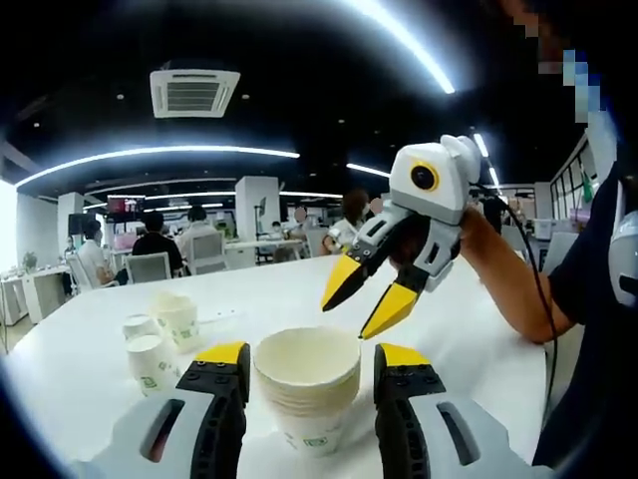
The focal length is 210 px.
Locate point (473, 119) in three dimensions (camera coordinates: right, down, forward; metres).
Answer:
(2.554, -2.131, 2.186)

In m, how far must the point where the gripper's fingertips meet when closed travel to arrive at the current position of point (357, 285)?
0.065

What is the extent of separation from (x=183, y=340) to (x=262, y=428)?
206 millimetres

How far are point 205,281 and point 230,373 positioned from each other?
83.3 centimetres

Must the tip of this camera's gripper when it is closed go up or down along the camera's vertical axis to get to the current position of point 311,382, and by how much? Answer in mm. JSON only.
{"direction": "down", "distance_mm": 20}

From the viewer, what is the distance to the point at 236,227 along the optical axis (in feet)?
17.251

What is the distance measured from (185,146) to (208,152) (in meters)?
0.720

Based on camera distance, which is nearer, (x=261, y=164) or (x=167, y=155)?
(x=167, y=155)

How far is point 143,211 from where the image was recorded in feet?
7.244

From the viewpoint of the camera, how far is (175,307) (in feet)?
0.930

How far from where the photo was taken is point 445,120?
2.463m

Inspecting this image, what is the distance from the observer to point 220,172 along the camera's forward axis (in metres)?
4.797

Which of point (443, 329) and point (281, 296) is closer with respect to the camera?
point (443, 329)

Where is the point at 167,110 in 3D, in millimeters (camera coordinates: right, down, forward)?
(-1777, -1696, 1650)

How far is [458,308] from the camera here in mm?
384

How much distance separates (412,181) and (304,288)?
0.535m

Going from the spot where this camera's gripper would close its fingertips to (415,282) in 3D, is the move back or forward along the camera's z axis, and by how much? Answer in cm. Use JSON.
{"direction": "forward", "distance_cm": 2.1}

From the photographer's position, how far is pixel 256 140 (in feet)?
10.891

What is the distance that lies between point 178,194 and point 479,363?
632.6 centimetres

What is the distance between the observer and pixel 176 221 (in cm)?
483.6

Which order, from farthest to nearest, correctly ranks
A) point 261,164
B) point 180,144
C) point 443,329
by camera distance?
point 261,164 → point 180,144 → point 443,329

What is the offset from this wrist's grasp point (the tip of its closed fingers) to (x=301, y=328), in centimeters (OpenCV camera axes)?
(-0.8, 1.2, 3.8)

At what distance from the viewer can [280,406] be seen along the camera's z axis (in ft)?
0.331

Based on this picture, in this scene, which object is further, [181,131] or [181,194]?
[181,194]

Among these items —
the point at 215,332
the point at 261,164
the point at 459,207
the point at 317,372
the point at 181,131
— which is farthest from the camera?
the point at 261,164

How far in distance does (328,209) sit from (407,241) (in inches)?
206.46

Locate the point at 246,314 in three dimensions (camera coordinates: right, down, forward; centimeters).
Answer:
(-16.0, 14.9, 46.1)
